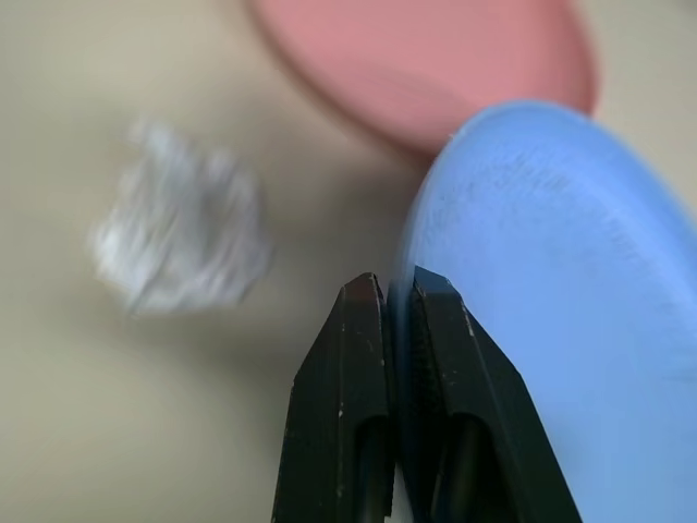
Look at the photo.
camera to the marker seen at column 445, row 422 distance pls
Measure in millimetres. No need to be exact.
I'd need a view that shows the marker, and this one doesn't.
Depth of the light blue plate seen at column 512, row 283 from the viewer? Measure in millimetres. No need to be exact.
141 millimeters.
